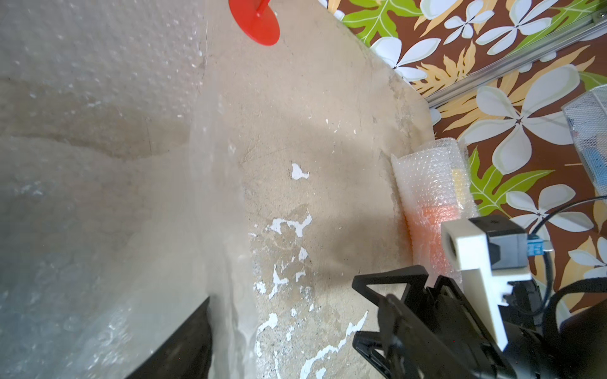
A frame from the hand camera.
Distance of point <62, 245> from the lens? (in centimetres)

Roughly 14.0cm from the viewpoint.

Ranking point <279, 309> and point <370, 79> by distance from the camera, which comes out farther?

That would be point <370, 79>.

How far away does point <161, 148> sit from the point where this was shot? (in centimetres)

Close to 18.8cm.

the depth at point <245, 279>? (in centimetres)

It's about 21.2cm away.

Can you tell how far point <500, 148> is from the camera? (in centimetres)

Looks like 58.9cm.

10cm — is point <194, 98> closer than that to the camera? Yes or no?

No

